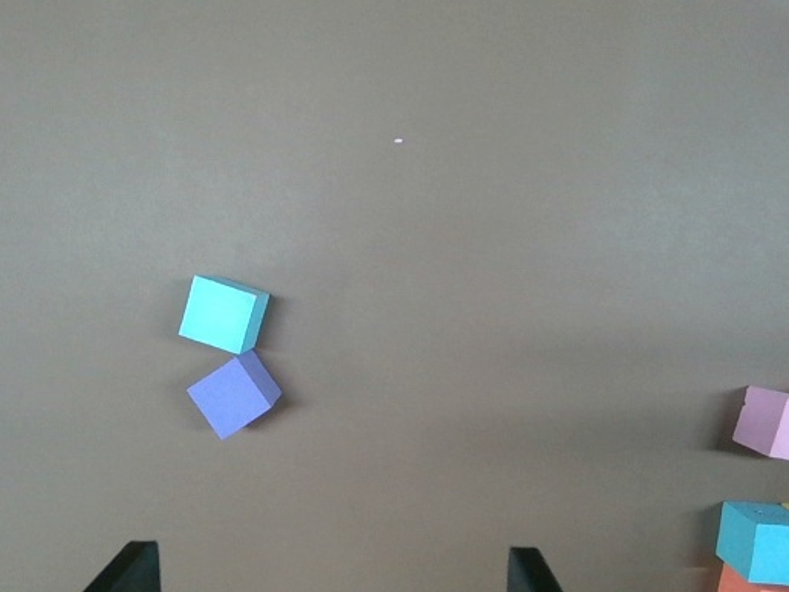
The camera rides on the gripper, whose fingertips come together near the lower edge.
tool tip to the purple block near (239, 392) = 0.415 m
